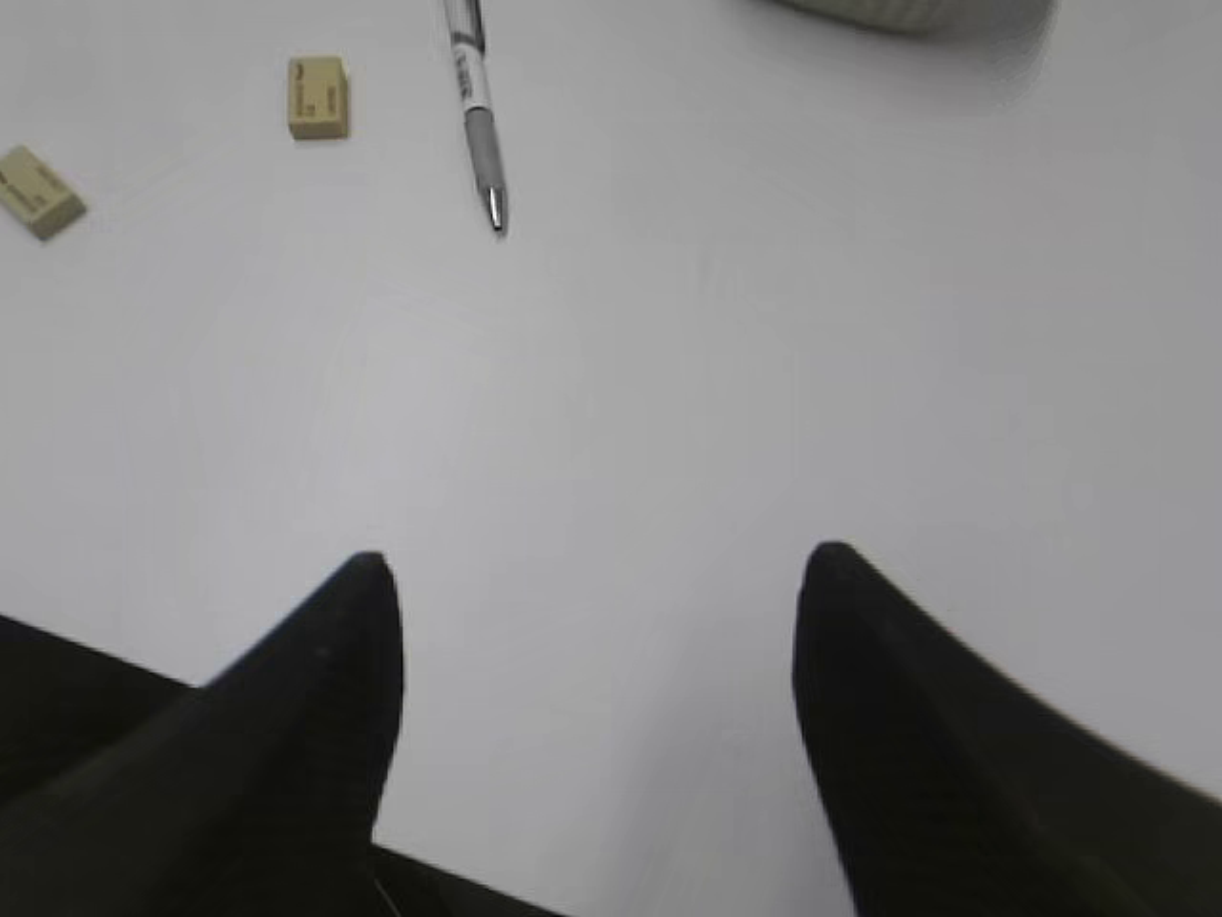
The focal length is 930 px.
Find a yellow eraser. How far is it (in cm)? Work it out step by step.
Pixel: (35, 191)
Opposite edges: (13, 214), (54, 173)
Size in pixels = √((54 − 13)² + (214 − 173)²) = 58 px
Actual size ≈ 2.1 cm
Depth = focal length × actual size ÷ size in pixels = 930 × 2.1 ÷ 58 = 33.7 cm
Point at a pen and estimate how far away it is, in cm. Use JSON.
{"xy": [489, 153], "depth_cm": 38.1}
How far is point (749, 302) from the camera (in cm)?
37.1
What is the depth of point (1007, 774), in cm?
7.1
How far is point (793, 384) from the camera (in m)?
0.361
